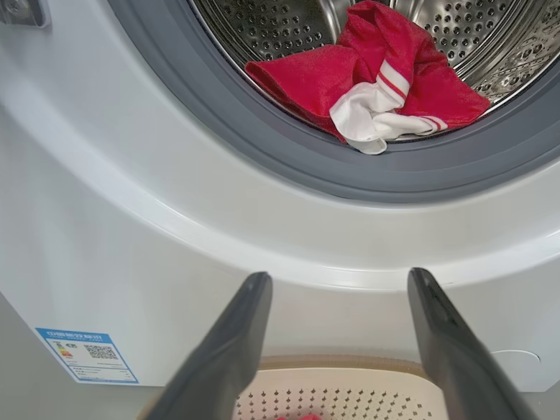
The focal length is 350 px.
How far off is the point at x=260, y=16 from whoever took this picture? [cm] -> 51.7 centimeters
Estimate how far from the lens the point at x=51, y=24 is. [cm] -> 20.0 centimeters
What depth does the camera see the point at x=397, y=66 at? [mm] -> 283 millimeters
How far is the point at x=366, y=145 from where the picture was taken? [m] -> 0.263 meters
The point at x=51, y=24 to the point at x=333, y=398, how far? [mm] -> 379 millimeters
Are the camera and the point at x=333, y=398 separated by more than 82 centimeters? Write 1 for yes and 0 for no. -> 0
